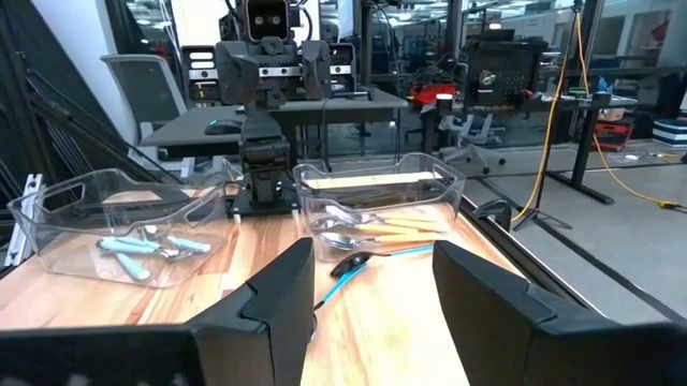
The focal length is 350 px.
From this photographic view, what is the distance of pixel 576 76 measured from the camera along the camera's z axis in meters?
3.151

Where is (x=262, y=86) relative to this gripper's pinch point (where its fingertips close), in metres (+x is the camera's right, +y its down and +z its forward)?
(-0.109, -0.136, 0.277)

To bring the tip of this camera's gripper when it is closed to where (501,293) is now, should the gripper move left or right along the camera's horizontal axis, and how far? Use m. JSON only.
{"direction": "right", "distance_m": 0.020}

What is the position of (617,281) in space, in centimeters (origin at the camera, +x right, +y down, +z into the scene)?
(143.2, 48.1, 184.0)

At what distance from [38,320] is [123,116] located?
10.824 ft

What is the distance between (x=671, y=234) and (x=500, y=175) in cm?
135.6

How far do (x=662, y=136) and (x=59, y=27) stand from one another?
19.671 feet

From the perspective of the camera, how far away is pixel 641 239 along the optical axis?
7.330ft

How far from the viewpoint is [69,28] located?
2.725m

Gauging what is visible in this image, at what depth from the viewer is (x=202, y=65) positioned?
369 millimetres

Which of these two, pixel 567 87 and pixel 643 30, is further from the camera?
pixel 643 30

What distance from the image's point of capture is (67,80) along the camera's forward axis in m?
2.633

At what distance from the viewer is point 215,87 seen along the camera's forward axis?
37.8cm

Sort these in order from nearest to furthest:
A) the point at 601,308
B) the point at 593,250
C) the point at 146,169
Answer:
1. the point at 146,169
2. the point at 601,308
3. the point at 593,250

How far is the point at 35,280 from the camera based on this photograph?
48.4 centimetres

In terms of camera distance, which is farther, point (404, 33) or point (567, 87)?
point (404, 33)

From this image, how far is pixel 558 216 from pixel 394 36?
2161 millimetres

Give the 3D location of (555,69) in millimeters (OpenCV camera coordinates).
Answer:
(1421, -852, 2386)

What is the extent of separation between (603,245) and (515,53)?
1.337 metres

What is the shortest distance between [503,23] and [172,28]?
3.026m

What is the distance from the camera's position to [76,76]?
108.74 inches

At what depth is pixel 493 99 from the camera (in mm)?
2213

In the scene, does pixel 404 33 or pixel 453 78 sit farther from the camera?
pixel 404 33

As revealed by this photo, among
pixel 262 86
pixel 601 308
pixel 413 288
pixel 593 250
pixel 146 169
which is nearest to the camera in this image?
pixel 262 86

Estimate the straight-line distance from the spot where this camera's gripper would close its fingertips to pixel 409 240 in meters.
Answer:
0.461

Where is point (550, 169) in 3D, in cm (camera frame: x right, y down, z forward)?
(196.4, -21.6, 339.6)

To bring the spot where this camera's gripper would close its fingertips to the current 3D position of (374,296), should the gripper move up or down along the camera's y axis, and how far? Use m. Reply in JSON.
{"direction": "down", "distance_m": 0.116}
